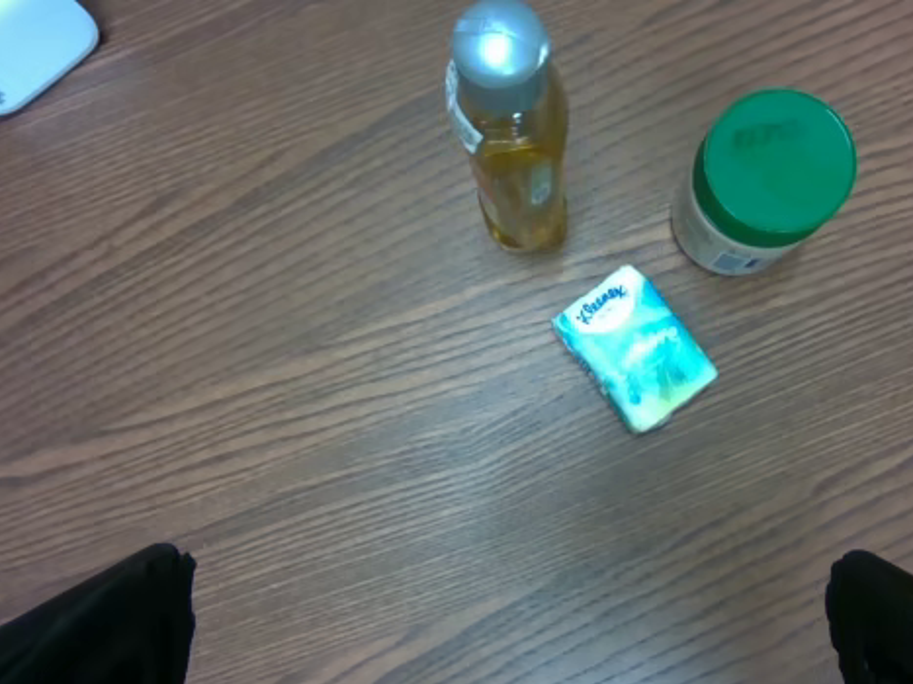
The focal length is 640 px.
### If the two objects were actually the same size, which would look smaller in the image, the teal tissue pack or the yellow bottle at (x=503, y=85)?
The teal tissue pack

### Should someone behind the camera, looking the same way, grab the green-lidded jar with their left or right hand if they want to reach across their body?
Left

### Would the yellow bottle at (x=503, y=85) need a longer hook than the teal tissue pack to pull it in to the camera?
No

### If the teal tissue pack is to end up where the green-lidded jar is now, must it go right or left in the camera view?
Right

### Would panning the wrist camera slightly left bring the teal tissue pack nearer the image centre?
No

